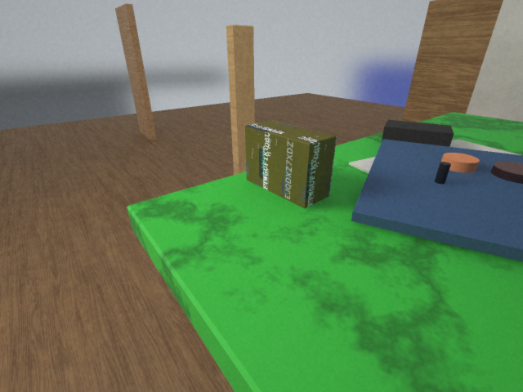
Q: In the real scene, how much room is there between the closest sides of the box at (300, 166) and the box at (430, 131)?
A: 0.179 metres
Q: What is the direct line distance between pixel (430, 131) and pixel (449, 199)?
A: 0.168 metres
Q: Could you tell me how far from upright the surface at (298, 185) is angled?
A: 0°
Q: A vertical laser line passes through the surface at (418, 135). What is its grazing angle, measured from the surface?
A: 0°
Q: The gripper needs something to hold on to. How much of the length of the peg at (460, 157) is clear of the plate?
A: 0.010 metres
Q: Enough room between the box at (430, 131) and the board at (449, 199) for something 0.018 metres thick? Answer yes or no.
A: No
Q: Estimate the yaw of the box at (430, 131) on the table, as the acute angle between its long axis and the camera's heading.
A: 63°
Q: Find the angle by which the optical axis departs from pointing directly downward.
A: 62°
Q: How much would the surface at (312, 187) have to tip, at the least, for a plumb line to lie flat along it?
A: 0°
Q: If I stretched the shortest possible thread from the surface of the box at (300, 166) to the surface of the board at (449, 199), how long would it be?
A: 0.026 metres
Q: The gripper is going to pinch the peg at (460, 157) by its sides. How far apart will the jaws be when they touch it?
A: 0.030 metres
